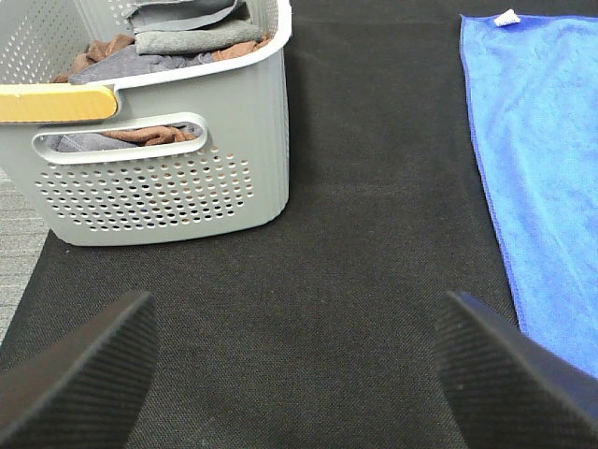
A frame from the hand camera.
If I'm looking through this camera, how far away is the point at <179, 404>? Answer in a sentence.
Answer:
In this image, the depth of the point at <179, 404> is roughly 34.9 cm.
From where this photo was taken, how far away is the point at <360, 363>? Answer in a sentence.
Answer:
From the look of it, the point at <360, 363> is 36.3 cm from the camera.
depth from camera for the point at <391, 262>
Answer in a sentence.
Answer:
The estimated depth of the point at <391, 262> from the camera is 42.2 cm.
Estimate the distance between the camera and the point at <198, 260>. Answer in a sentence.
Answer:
From the viewpoint of this photo, the point at <198, 260> is 43.2 cm away.
